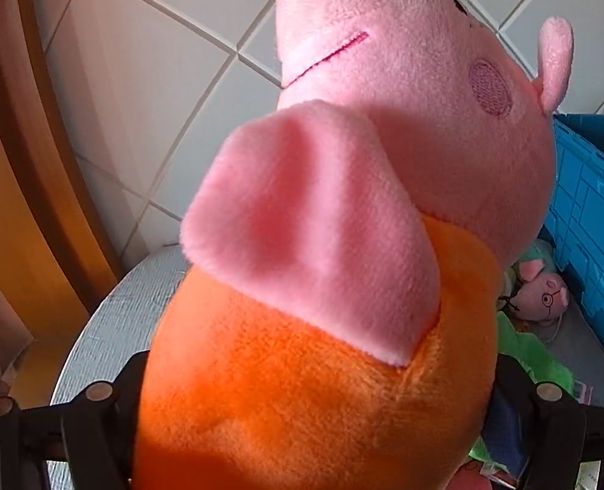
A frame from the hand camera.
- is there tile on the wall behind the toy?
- Yes, light-coloured tiles.
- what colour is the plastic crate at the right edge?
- The crate at the right edge is blue.
- Tell me if the spot at x=379, y=290 is beyond 1.1 inches from the camera.
- yep
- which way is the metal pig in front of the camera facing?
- The pig up front isn't metal, it's a soft plush toy.
- which one is more distant the orange pig toy at x=315, y=413 or the spot at x=102, y=341
- the spot at x=102, y=341
- how far is it the orange pig toy at x=315, y=413 to the spot at x=102, y=341
- 30.2 inches
